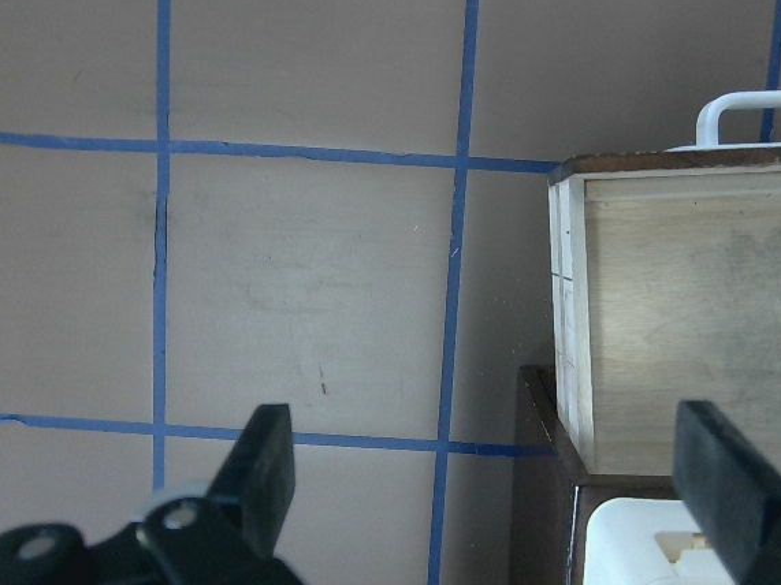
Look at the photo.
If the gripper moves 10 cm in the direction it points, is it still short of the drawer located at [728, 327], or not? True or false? true
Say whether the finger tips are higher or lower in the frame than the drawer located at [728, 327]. lower
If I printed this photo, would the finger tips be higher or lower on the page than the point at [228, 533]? higher
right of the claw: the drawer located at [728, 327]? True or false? true
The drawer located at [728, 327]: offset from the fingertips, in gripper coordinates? 16.3 cm right, then 5.5 cm down, then 23.5 cm forward
